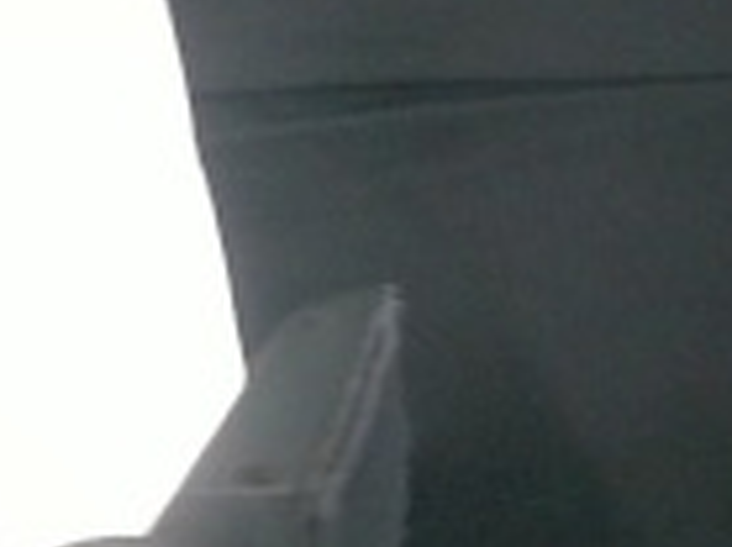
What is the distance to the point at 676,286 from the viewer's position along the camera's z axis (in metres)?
0.11

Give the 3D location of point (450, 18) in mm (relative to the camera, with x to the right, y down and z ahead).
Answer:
(10, -30, 138)

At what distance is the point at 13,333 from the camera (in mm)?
137

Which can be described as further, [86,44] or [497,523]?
[86,44]

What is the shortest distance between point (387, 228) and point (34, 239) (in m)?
0.05

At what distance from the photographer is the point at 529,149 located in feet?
0.41

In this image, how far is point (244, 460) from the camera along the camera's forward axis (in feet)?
0.24

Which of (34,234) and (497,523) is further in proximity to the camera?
(34,234)

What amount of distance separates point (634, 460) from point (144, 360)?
0.167ft

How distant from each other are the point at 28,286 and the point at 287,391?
6.8 cm

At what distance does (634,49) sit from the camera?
12.9 centimetres

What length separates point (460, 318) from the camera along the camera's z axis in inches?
4.34

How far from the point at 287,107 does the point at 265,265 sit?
2.2cm

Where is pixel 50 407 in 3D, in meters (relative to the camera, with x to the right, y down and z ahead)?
(-0.031, 0.014, 0.121)

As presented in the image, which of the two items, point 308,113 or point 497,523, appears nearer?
point 497,523

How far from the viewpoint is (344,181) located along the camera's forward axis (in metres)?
0.13

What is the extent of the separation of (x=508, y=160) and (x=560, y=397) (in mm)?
34

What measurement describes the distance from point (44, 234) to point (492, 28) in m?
0.06

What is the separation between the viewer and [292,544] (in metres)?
0.07

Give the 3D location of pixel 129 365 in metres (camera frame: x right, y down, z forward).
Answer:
(-0.023, 0.009, 0.119)

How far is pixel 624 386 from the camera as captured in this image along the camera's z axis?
0.10 meters
